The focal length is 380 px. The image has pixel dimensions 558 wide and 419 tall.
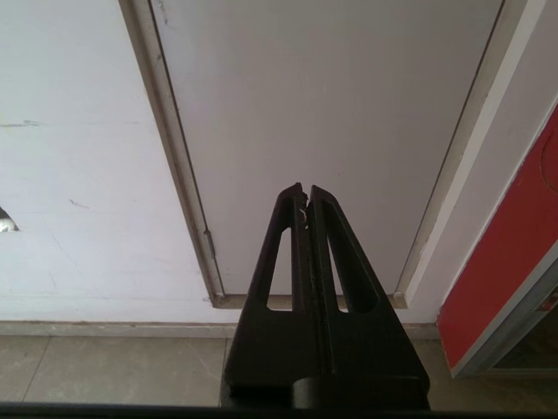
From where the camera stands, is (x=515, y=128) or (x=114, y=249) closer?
(x=515, y=128)

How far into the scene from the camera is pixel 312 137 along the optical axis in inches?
28.95

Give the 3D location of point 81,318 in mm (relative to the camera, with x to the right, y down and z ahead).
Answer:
(-641, 353, 1202)

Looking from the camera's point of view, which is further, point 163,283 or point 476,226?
point 163,283

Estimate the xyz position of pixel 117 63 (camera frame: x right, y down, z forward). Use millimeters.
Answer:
(-262, -236, 610)

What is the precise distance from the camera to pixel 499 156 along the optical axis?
2.335 ft

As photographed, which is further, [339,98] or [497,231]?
[497,231]

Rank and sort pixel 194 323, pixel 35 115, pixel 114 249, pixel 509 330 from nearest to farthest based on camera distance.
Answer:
pixel 35 115 < pixel 509 330 < pixel 114 249 < pixel 194 323

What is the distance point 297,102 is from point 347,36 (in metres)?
0.14

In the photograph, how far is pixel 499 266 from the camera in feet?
2.57

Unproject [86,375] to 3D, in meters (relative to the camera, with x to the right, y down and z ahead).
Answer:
(-0.592, 0.509, 1.140)

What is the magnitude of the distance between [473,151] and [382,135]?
17.3 centimetres

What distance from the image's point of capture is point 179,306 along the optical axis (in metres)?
1.12

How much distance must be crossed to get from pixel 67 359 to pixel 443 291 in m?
1.16

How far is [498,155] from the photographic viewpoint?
710mm

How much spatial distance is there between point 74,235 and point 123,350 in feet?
1.53

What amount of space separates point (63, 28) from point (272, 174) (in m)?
0.44

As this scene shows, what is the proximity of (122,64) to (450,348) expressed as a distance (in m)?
1.01

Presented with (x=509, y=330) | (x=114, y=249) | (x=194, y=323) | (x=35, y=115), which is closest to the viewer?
(x=35, y=115)

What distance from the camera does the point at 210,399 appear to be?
103.9 centimetres

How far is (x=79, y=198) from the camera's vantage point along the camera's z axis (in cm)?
82.2

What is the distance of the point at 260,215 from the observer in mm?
886

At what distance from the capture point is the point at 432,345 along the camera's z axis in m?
1.11
